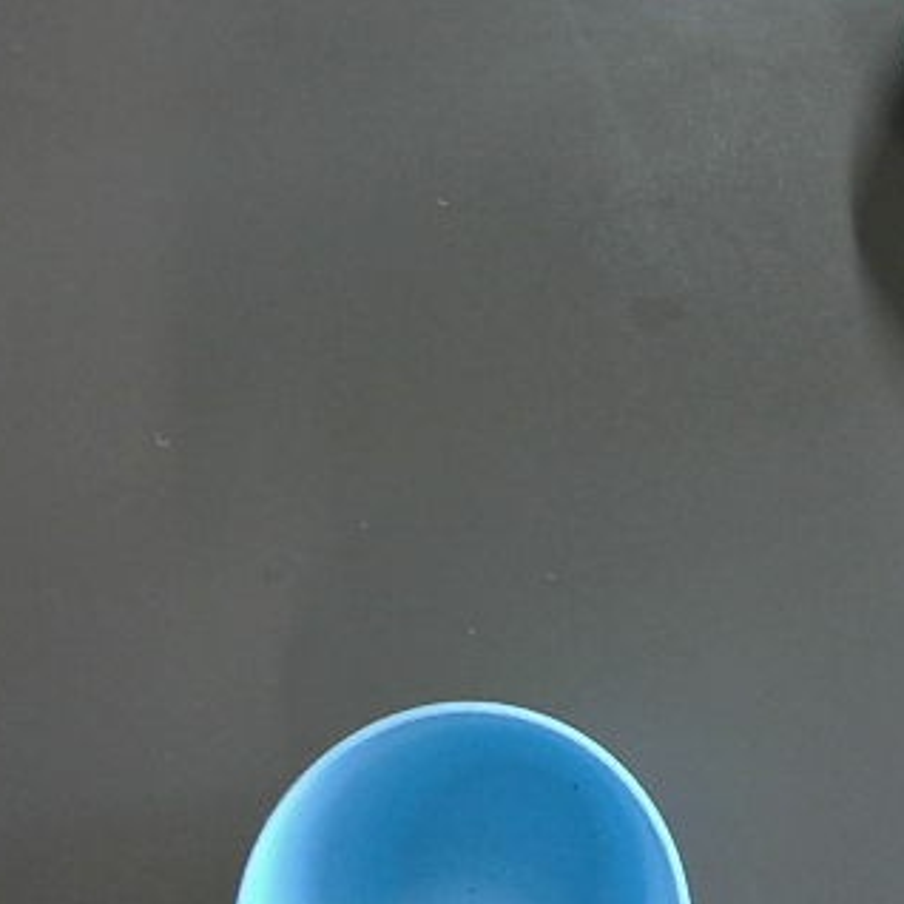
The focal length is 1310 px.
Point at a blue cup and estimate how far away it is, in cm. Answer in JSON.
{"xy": [467, 879], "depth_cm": 30.0}
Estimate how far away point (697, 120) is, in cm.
34.5
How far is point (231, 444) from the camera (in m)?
0.326
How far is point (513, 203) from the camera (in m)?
0.341
